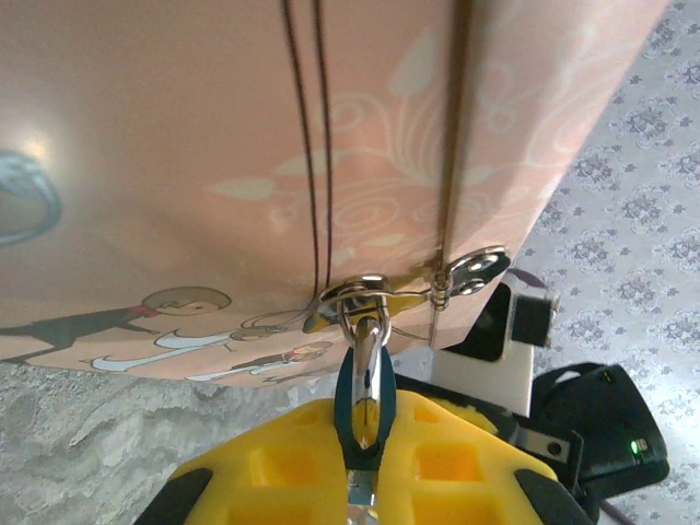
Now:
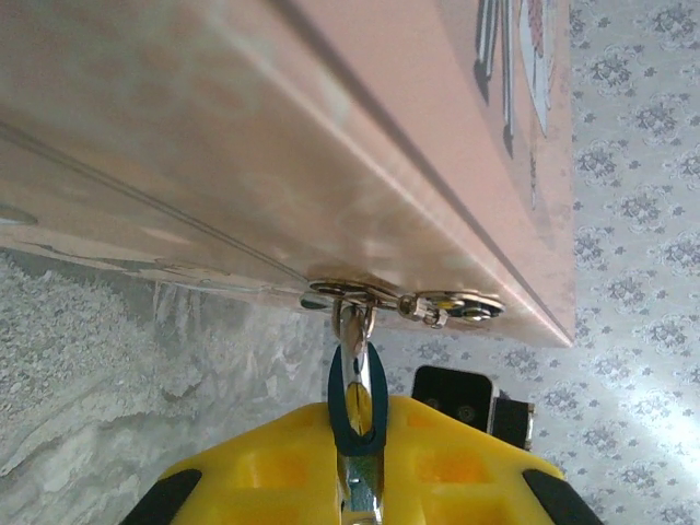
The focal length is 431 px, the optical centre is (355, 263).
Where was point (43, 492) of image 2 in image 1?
[102, 465]
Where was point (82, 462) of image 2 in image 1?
[132, 444]
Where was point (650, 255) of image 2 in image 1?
[655, 254]
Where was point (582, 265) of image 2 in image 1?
[589, 268]
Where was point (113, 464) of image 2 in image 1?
[156, 450]
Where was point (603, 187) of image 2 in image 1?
[601, 191]
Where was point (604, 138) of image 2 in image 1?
[598, 144]
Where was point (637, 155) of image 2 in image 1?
[631, 159]
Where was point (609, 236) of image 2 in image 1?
[613, 238]
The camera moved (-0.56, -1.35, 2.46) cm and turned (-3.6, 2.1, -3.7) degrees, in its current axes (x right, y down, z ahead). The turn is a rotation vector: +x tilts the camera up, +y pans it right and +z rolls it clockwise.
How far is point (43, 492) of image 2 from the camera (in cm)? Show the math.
Match in image 1: (102, 465)
Lens distortion: small
With the camera's turn undone = (102, 465) rotated by (3.6, -2.1, 3.7) degrees = (76, 420)
Parallax in y = 420 − 492 = -72 px
Pixels from centre = 420 − 263 = 157 px
Depth = (focal length × move down − pixels from centre × move ahead) / parallax = (431 × (-1.35) − 157 × 2.46) / (-72) = (-581.85 − 386.22) / (-72) = -968.07 / (-72) = 13.4 cm
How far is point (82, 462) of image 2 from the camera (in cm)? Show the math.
Match in image 1: (132, 444)
Lens distortion: small
With the camera's turn undone = (132, 444) rotated by (3.6, -2.1, 3.7) degrees = (107, 401)
Parallax in y = 401 − 462 = -61 px
Pixels from centre = 401 − 263 = 138 px
Depth = (focal length × move down − pixels from centre × move ahead) / parallax = (431 × (-1.35) − 138 × 2.46) / (-61) = (-581.85 − 339.48) / (-61) = -921.33 / (-61) = 15.1 cm
